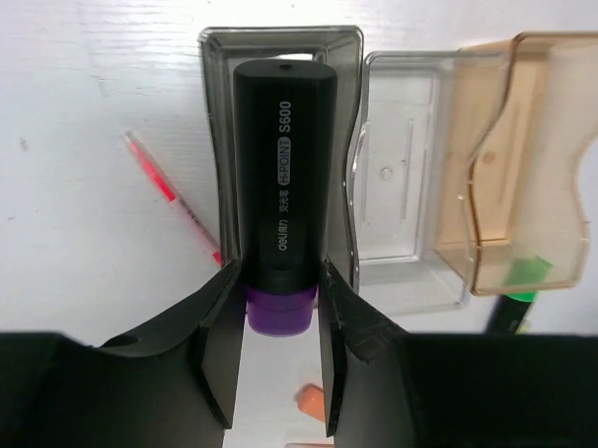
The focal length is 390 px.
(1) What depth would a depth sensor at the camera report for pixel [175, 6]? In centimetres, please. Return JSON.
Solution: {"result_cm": 23.1}
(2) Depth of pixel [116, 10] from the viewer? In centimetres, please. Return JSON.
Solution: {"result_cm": 22.8}
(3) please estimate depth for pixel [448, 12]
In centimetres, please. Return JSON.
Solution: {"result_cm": 25.5}
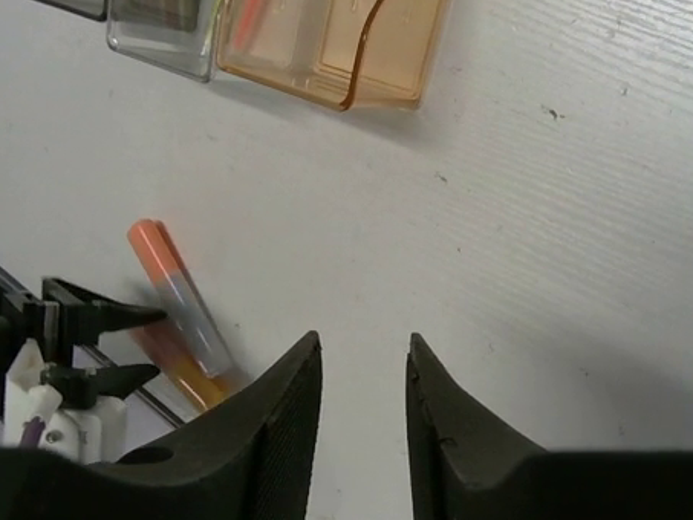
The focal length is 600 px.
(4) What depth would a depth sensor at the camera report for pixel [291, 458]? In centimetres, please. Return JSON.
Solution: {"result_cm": 10.1}
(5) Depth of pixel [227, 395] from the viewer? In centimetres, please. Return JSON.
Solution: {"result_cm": 41.6}
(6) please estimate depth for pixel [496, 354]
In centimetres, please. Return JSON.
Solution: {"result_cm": 29.5}
